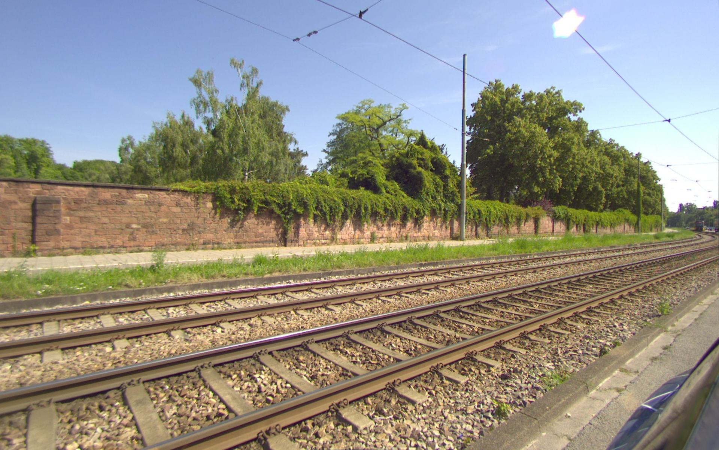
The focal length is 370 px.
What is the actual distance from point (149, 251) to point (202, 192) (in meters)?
2.55

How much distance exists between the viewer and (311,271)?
368 inches

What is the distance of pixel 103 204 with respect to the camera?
11.5 metres

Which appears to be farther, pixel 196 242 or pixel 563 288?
pixel 196 242

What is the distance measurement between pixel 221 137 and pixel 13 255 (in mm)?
20328

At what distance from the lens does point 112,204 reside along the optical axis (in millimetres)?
11626

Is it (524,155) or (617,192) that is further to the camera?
(617,192)

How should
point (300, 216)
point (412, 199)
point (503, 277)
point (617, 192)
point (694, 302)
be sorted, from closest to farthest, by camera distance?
point (694, 302)
point (503, 277)
point (300, 216)
point (412, 199)
point (617, 192)

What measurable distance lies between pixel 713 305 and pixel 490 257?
780 cm

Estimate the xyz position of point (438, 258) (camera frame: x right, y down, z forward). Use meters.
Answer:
(2.88, 1.24, 12.75)

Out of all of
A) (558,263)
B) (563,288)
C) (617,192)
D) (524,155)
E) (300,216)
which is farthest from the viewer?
(617,192)

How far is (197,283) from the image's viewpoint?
24.7 feet

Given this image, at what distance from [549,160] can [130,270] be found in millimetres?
37616

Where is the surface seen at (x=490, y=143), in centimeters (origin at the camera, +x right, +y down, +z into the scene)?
(1397, -765, 3819)

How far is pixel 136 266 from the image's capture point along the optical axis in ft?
30.1

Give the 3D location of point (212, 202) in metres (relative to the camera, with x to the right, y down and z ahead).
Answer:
(-5.12, -0.62, 13.39)

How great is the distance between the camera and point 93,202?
11.3 meters

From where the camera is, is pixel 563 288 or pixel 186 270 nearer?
pixel 186 270

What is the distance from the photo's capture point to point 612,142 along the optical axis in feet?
203

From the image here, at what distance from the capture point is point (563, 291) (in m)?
8.68

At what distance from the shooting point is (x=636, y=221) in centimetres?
5965

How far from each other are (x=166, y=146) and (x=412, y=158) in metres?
26.6

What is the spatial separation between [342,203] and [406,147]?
6.79 m
